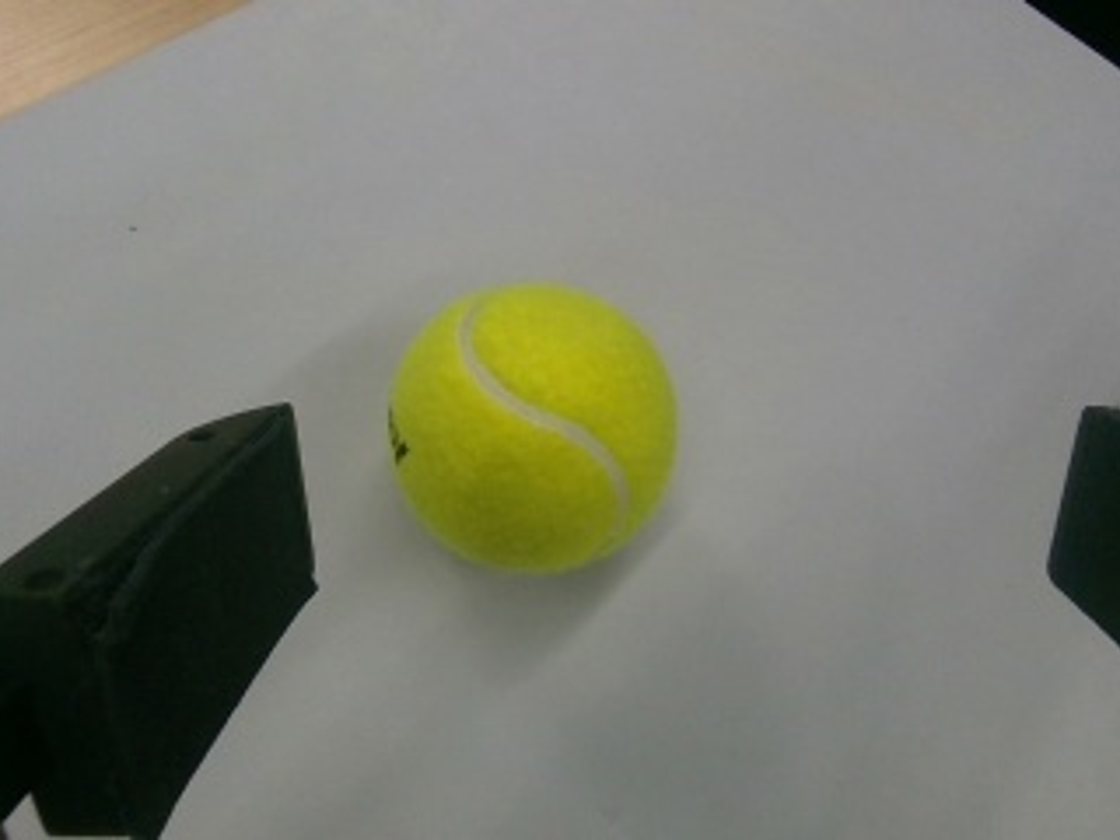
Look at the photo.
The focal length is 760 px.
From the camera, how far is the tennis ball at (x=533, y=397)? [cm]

The tennis ball at (x=533, y=397) sits about 14.8 cm away.

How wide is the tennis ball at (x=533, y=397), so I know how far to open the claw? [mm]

About 60 mm.

